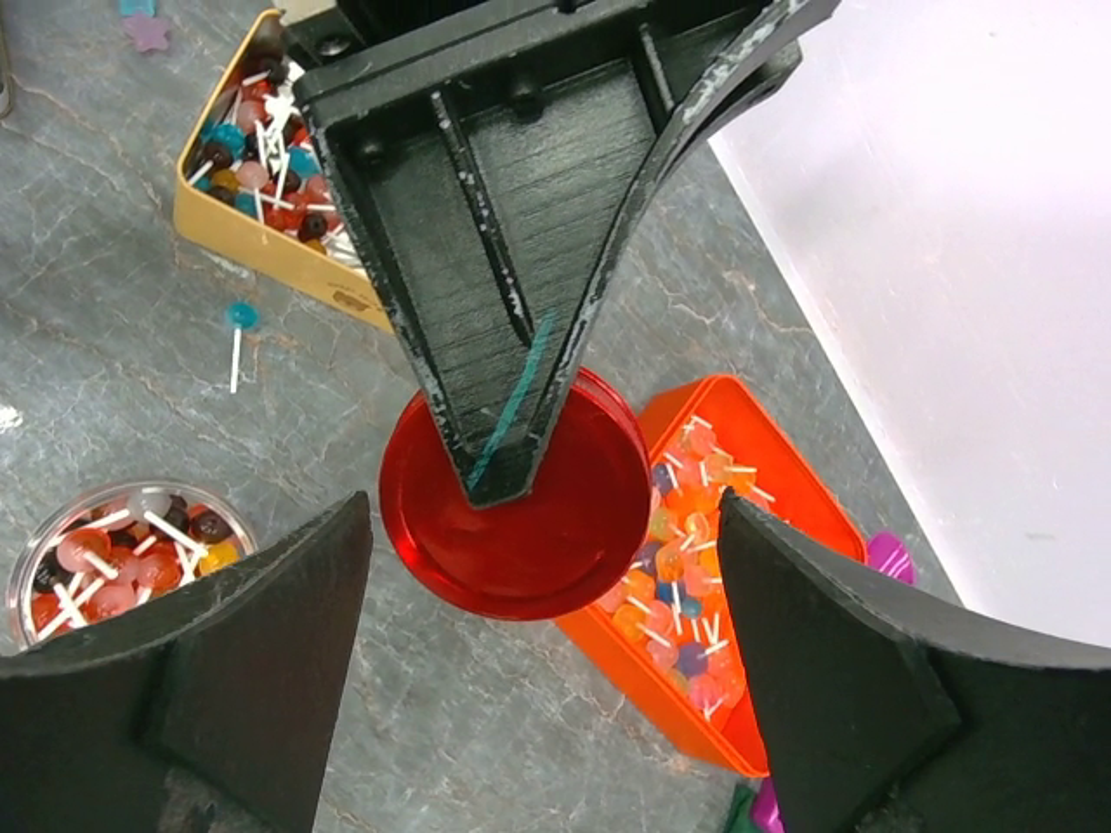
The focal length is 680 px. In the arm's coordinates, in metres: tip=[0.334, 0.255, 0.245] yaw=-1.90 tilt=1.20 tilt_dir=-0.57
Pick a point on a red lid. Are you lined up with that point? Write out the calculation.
Red lid: at (539, 556)
Where the gripper would land if lowered vertically: (538, 514)
Offset right in the picture ≈ 0.003 m
Offset up in the picture ≈ -0.009 m
Picture right, in the arm's axes = (cos(yaw), sin(yaw)) = (cos(-1.90), sin(-1.90)) = (-0.323, -0.946)
Picture up, in the arm's axes = (-sin(yaw), cos(yaw)) = (0.946, -0.323)
Move = offset right × picture right + offset up × picture up = 0.003 × (-0.323, -0.946) + (-0.009) × (0.946, -0.323) = (-0.009, 0.000) m
Target = tip + move = (0.334, 0.255) + (-0.009, 0.000) = (0.325, 0.255) m
Distance to move = √((-0.009)² + 0.000²) = 0.009 m
Lined up (within 0.02 m)? 0.009 < 0.02, so yes
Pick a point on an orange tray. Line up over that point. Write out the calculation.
Orange tray: at (782, 467)
Where the gripper would land if lowered vertically: (538, 514)
Offset right in the picture ≈ 0.306 m
Offset up in the picture ≈ 0.071 m
Picture right, in the arm's axes = (cos(yaw), sin(yaw)) = (cos(-1.90), sin(-1.90)) = (-0.323, -0.946)
Picture up, in the arm's axes = (-sin(yaw), cos(yaw)) = (0.946, -0.323)
Move = offset right × picture right + offset up × picture up = 0.306 × (-0.323, -0.946) + 0.071 × (0.946, -0.323) = (-0.032, -0.312) m
Target = tip + move = (0.334, 0.255) + (-0.032, -0.312) = (0.302, -0.057) m
Distance to move = √((-0.032)² + (-0.312)²) = 0.314 m
Already lined up (within 0.02 m)? 0.314 ≥ 0.02, so no
